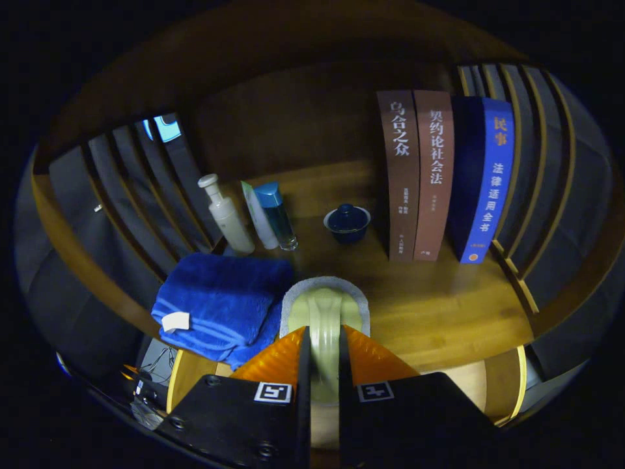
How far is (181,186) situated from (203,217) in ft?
0.303

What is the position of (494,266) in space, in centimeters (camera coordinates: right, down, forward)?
(27.5, 5.2, 23.3)

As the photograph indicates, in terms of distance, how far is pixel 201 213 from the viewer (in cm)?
39.5

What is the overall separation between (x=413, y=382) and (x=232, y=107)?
0.467m

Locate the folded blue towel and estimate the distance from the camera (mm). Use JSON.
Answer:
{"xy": [217, 303], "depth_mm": 230}

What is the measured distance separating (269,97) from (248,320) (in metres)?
0.393

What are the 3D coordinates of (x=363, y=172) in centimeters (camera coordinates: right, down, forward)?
(9.3, -13.2, 37.3)

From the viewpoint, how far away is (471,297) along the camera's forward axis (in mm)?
210

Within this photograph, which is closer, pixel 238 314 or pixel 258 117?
pixel 238 314

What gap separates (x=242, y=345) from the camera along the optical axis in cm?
20.1

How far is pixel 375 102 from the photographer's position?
0.278 m

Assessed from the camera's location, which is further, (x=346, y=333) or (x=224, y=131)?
(x=224, y=131)

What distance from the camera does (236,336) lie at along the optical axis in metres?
0.194

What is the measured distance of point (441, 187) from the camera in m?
0.204

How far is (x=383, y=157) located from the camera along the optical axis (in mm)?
346

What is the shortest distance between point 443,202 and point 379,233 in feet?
0.511

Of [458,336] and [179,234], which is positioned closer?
[458,336]

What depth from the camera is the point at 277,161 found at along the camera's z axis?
38.5cm
